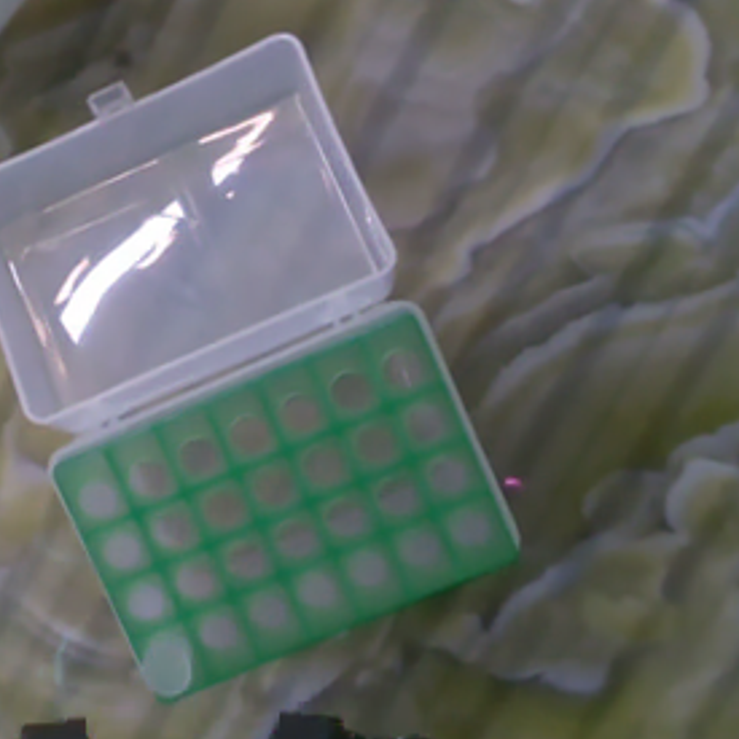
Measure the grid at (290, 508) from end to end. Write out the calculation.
Real size ≈ 12.0 cm
Edge pixels: (107, 590), (465, 430)
Size in pixels = √((465 - 107)² + (590 - 430)²) = 392 px
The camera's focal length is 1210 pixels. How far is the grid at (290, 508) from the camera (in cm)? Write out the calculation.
Depth = focal length × real size / size in pixels = 1210 × 12.0 / 392 = 37.0 cm
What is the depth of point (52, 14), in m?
0.483
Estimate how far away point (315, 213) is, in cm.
48.6
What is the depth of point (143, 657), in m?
0.380
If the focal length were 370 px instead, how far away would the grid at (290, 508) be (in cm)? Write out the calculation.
Depth = focal length × real size / size in pixels = 370 × 12.0 / 392 = 11.3 cm
